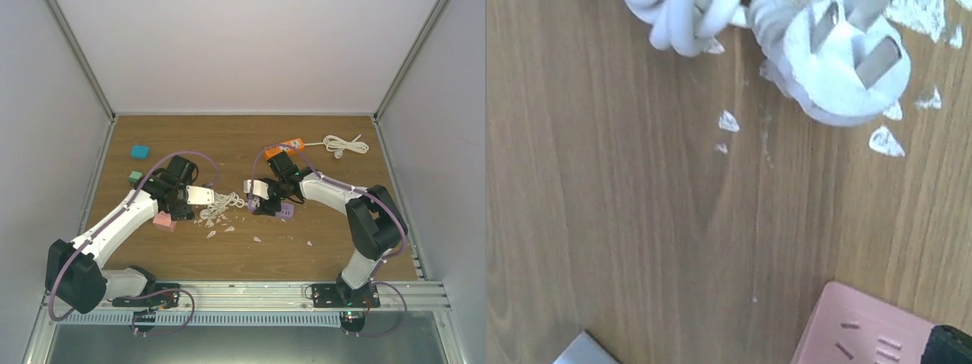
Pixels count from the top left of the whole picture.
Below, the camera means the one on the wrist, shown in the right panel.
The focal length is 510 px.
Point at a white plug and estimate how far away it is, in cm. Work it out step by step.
Pixel: (833, 60)
Edges: (817, 0), (853, 124)
Size in pixels = sqrt((853 - 817)**2 + (124 - 0)**2) = 129 px
True size ~ 3.5 cm
Distance from the camera = focal length * true size / size in pixels = 510 * 3.5 / 129 = 13.8 cm
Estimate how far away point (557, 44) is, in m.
0.223
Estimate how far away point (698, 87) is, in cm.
20.1
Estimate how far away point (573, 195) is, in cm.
25.4
